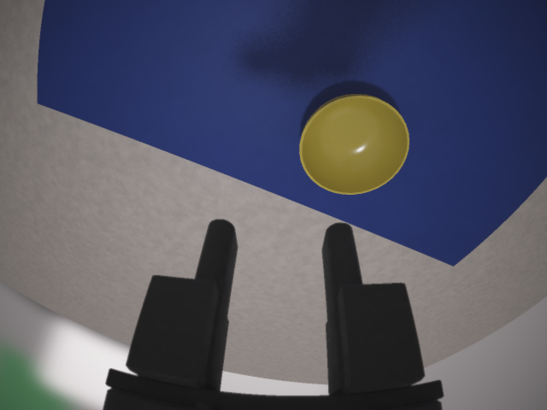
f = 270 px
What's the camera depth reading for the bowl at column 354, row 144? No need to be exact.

0.4 m or so.

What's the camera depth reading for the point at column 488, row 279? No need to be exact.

1.9 m or so.

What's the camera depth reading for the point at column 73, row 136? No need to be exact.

1.2 m or so.

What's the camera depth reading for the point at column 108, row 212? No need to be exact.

1.6 m or so.

